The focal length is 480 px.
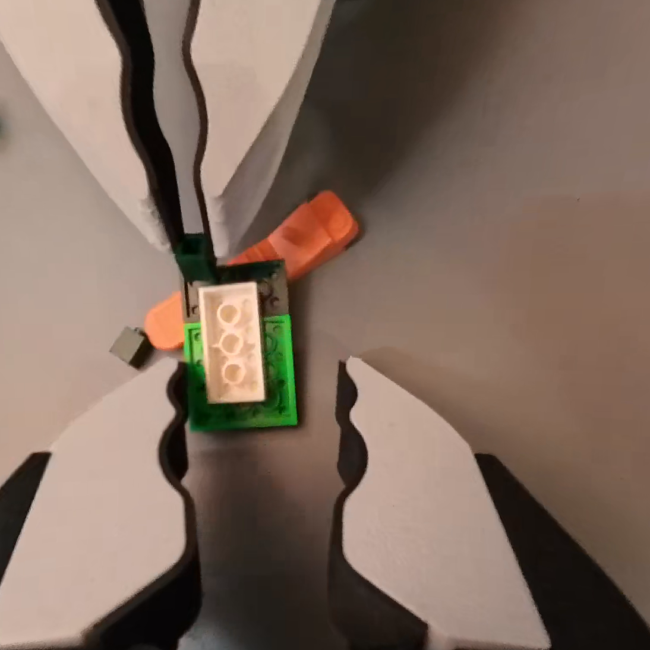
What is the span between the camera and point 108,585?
0.06 m

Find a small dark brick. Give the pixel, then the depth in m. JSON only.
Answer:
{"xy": [131, 346], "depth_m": 0.142}

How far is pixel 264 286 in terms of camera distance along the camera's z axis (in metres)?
0.15

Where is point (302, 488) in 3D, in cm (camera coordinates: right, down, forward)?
(-0.8, 5.0, 13.7)

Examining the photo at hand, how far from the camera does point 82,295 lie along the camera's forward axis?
0.515 feet

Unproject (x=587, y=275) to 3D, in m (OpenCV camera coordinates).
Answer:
(0.077, -0.012, 0.160)

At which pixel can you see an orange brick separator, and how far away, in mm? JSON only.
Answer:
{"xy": [316, 229], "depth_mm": 156}

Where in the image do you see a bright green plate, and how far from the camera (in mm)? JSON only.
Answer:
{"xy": [283, 384], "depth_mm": 139}

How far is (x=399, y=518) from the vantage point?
0.08 metres

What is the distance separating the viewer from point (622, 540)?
0.438 feet

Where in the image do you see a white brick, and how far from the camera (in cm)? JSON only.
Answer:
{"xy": [229, 346], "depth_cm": 13.6}

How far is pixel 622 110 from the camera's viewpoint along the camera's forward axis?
0.18 metres

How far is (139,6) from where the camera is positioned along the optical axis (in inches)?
5.30

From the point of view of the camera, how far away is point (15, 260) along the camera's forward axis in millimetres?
161
